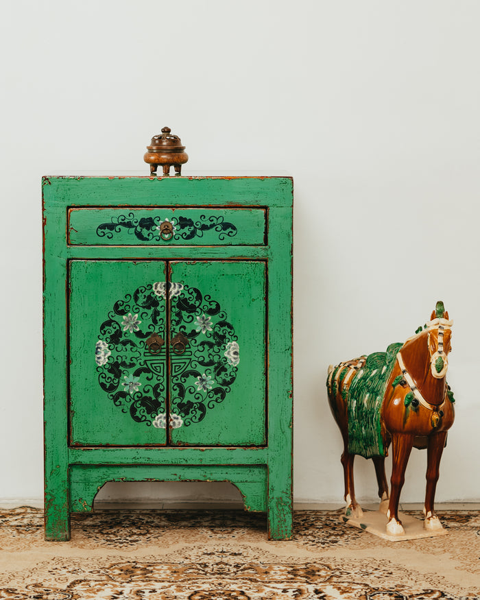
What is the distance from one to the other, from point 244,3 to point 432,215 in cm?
120

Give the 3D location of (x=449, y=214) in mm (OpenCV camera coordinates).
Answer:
(899, -368, 3281)

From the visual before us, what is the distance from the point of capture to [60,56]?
10.6 feet

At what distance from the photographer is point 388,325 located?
3293 millimetres

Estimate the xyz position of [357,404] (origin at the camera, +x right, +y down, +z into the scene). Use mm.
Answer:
(445, 397, 2891)

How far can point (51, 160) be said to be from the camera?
3254mm

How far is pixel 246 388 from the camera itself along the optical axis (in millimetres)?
2744

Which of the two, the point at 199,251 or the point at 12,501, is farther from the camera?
the point at 12,501

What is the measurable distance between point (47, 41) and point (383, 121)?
4.80ft

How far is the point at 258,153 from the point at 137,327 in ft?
3.28

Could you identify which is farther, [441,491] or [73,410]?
[441,491]

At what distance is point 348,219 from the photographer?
3268mm

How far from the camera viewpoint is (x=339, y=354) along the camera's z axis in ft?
10.8

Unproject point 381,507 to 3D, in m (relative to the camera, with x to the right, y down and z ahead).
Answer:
(0.58, 0.84, 3.11)

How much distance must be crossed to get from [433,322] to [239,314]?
26.9 inches

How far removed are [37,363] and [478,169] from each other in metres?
2.07

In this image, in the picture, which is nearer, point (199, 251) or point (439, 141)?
point (199, 251)

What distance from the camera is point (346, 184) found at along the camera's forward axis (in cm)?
326

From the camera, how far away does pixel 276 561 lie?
2.55 metres

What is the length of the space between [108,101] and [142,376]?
1.25m

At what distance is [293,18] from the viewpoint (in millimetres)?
3234
